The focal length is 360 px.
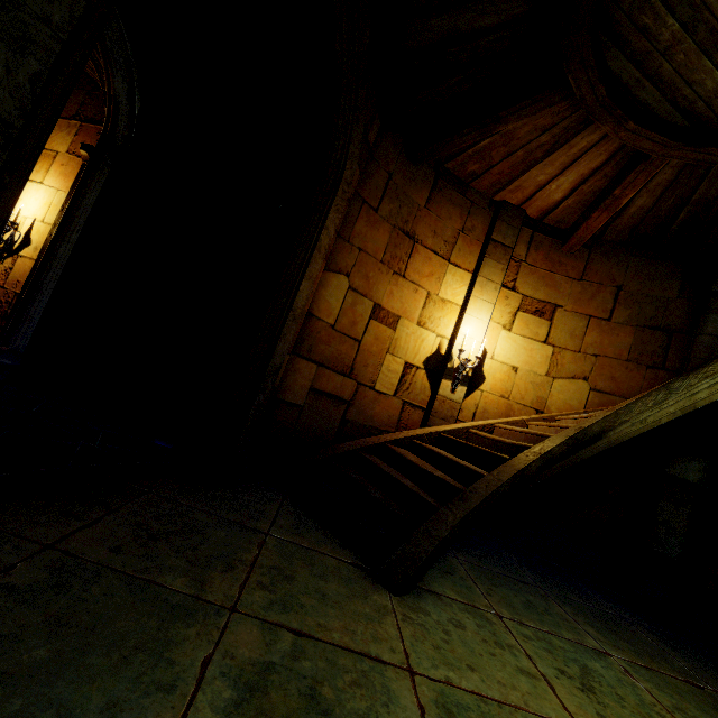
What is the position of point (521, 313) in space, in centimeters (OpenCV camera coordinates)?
(295, -83, 653)

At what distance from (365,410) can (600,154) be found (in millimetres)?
4935

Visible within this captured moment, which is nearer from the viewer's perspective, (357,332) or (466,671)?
(466,671)

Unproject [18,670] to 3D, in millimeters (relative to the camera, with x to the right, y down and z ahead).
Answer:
(-1299, 1188, 1370)

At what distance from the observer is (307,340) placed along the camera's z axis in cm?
510

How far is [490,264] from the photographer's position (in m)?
6.39

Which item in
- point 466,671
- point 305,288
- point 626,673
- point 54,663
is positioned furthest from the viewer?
point 305,288

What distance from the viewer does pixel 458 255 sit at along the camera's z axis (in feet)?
21.0

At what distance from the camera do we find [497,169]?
5863 mm

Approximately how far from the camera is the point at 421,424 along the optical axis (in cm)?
617

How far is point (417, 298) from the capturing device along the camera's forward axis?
6148mm

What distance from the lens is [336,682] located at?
1862mm

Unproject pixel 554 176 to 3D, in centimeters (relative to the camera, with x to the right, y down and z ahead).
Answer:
(304, -283, 557)

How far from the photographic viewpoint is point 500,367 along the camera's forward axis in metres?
6.42

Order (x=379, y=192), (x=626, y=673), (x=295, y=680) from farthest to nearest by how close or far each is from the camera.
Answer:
(x=379, y=192) > (x=626, y=673) > (x=295, y=680)

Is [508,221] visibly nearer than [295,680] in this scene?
No

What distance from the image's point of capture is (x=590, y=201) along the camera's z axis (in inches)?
228

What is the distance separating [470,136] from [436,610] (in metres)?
5.52

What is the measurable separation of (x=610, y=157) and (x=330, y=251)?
4048 mm

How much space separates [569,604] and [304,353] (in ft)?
14.8

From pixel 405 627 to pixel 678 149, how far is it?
5.50 m

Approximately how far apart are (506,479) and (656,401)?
171cm

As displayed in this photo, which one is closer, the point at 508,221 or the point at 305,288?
the point at 305,288
